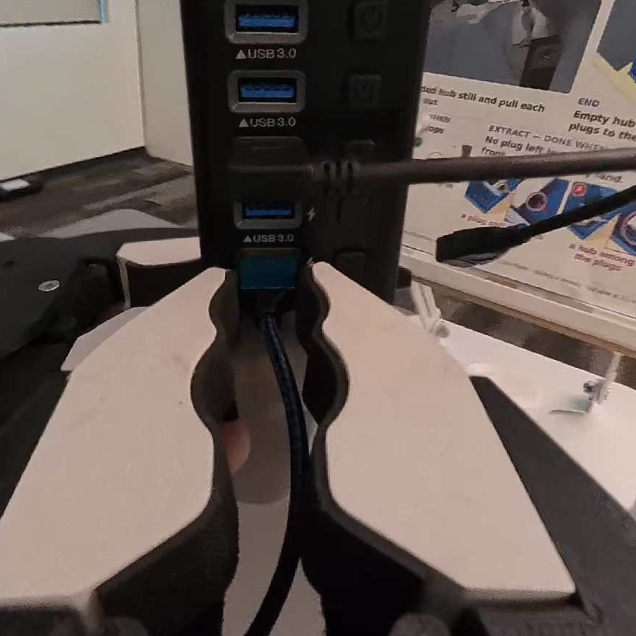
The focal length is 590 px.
I'd like to know how much farther pixel (470,364) is than the blue USB plug at (266,268) from where the camera is.

roughly 380 mm

So which is further, pixel (51,314) or pixel (387,328)?

pixel (51,314)

How far off is pixel (139,8) from whoever took this picture?

roughly 3195 mm

Pixel (604,601): less than 100 mm from camera?

yes

Looking at this photo, is pixel (433,223) farther from the camera than pixel (389,6)?

yes

Please determine how far apart pixel (389,6) and the blue USB plug at (266,268) are.

roughly 62 mm

